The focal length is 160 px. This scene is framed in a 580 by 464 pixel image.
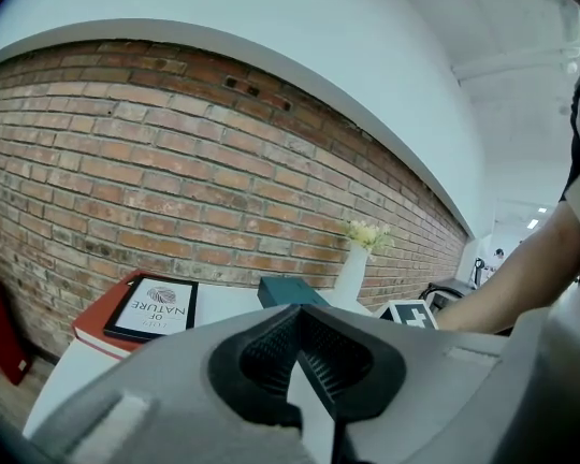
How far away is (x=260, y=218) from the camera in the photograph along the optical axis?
512 mm

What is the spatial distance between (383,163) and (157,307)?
956 millimetres

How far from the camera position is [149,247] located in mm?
399

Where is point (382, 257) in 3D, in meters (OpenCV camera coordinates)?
(0.507, 0.142, 0.806)

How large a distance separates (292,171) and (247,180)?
153 millimetres

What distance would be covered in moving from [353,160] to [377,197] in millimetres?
221

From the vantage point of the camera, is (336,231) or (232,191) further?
(336,231)

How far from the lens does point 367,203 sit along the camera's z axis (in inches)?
26.77

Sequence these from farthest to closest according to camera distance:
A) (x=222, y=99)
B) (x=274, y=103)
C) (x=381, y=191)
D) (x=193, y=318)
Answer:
(x=381, y=191)
(x=274, y=103)
(x=222, y=99)
(x=193, y=318)

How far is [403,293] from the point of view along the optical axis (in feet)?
3.34

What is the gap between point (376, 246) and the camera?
19.59 inches

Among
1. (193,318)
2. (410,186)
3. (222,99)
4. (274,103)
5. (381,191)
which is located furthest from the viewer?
(410,186)

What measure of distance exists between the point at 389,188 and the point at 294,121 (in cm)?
56.4

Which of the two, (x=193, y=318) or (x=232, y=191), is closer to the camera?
(x=193, y=318)

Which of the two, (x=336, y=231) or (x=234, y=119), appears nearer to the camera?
(x=234, y=119)

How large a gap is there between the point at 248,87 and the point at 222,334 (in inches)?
24.14

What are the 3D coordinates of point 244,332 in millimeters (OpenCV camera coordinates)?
(-21, 46, 67)

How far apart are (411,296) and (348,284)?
104.8 cm

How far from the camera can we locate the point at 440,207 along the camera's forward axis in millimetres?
1036

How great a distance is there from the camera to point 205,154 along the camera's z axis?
410 mm

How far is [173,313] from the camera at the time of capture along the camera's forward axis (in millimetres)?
263

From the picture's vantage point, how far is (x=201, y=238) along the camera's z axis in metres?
0.46

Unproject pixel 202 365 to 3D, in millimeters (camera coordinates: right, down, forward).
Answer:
(-32, 49, 46)
